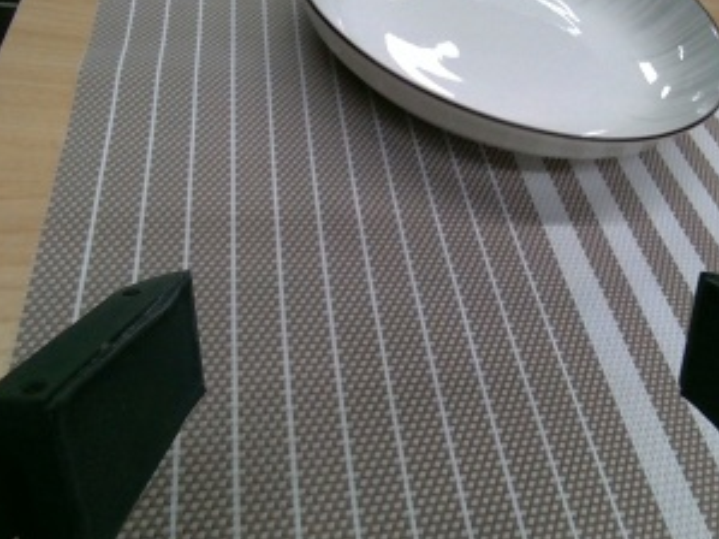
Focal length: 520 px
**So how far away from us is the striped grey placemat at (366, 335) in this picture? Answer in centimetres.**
14.4

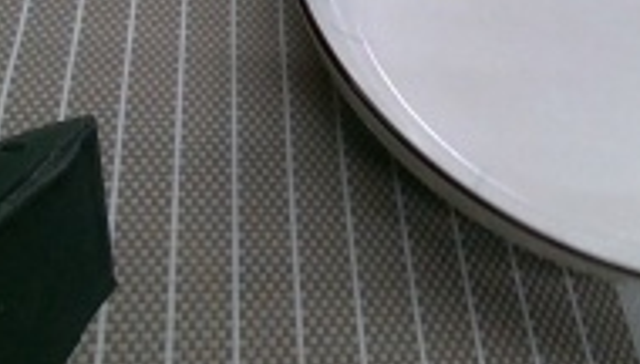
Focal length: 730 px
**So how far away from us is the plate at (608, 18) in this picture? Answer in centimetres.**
22.0

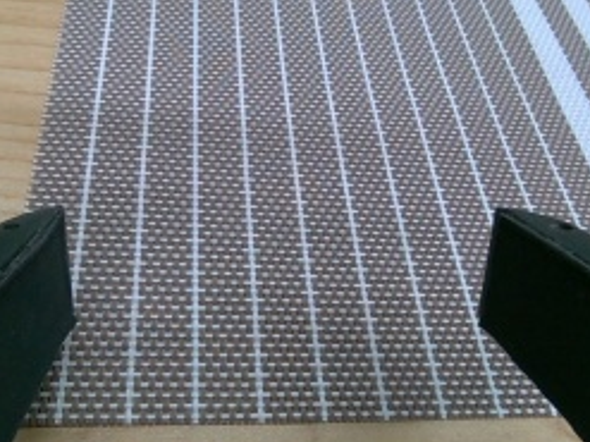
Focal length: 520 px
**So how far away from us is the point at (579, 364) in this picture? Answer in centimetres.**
7.9

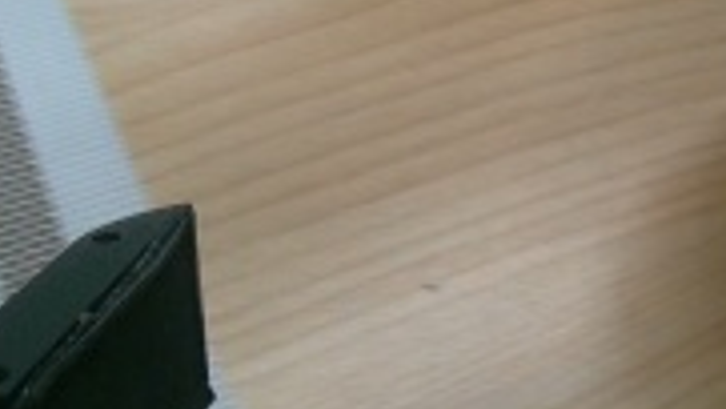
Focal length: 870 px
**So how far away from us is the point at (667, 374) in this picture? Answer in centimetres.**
14.6

